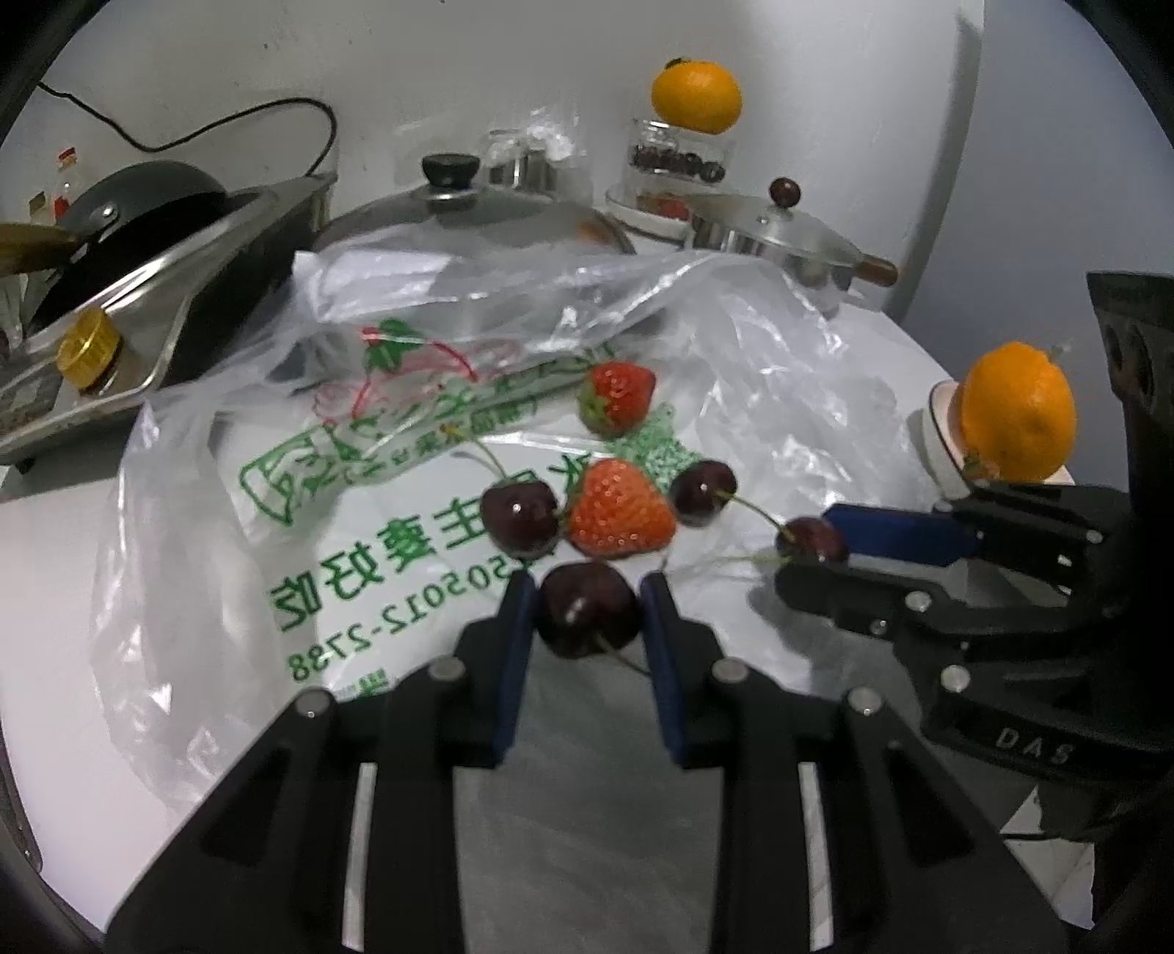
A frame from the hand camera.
Prompt: A box must be placed so both the orange seen at column 695, row 94 and the wooden handle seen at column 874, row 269 are to its left in the image. Which one should it sit just beside, the wooden handle or the orange seen at column 695, row 94?
(A) the orange (B) the wooden handle
Response: B

Prompt: Turning the camera which way, right or left, would fail to move the wooden handle toward the centre of the frame?
(A) right (B) left
Response: B

Prompt: If this photo were converted to a disparity image with closer points shown lighter, which would be lighter, the orange seen at column 695, row 94 or the strawberry seen at column 621, row 514?
(A) the strawberry (B) the orange
Response: A

